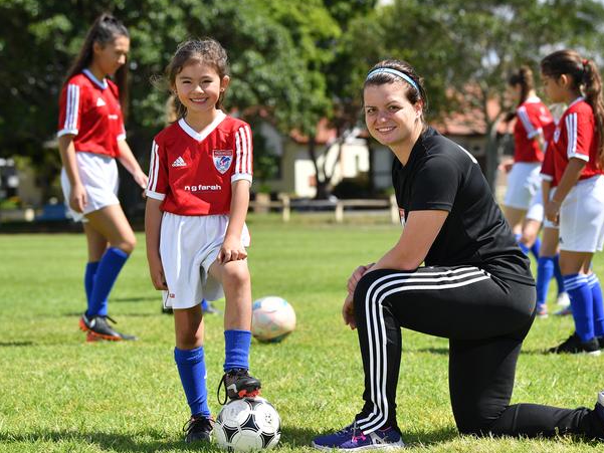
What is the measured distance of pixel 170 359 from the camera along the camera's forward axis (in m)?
6.38

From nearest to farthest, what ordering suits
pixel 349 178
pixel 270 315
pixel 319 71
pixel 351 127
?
pixel 270 315, pixel 319 71, pixel 351 127, pixel 349 178

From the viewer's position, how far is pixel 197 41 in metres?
4.40

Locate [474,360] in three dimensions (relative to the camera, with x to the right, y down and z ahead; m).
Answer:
(0.79, 0.61, 3.94)

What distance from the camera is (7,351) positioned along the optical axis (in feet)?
22.6

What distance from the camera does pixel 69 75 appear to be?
7262 millimetres

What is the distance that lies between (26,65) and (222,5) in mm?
7089

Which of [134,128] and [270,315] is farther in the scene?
[134,128]

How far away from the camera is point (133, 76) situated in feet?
101

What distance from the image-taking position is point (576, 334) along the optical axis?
21.3ft

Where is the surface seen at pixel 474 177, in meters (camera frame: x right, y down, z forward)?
(0.78, -0.22, 3.90)

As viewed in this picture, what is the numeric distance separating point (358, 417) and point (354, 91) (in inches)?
1599

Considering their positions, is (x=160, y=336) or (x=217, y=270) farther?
(x=160, y=336)

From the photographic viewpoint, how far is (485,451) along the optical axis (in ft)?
12.3

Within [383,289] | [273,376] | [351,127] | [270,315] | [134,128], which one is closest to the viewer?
[383,289]

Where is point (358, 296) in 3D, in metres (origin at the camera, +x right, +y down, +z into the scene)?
(0.25, 0.31, 3.79)

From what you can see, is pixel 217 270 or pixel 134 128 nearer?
pixel 217 270

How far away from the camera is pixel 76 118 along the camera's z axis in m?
7.14

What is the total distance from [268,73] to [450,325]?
2803 cm

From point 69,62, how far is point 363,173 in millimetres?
34769

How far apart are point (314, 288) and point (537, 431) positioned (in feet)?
25.6

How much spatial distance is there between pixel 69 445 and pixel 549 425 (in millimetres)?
2227

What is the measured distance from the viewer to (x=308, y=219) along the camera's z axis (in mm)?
36404
